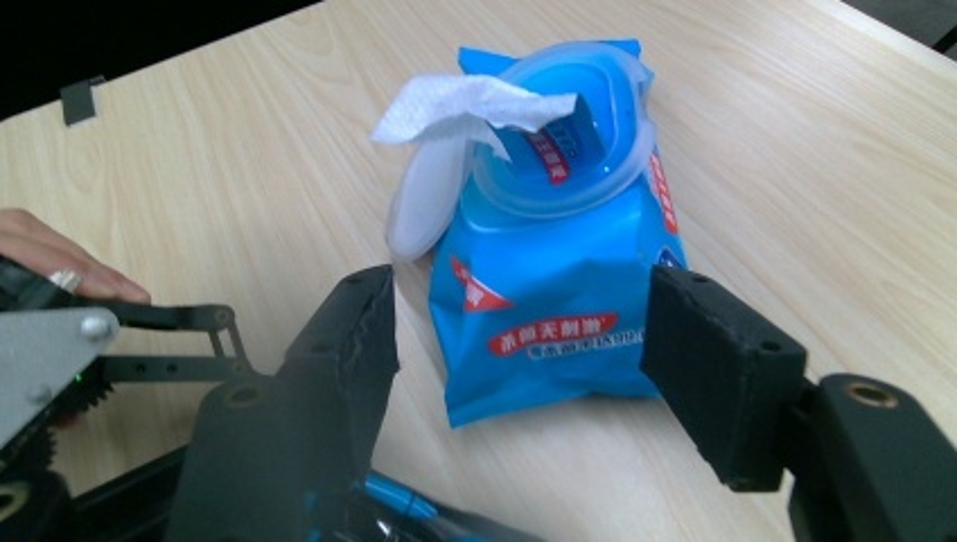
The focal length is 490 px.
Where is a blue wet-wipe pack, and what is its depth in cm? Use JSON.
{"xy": [556, 240], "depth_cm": 17.9}
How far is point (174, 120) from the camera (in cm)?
34.6
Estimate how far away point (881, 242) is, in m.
0.255
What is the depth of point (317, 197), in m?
0.298
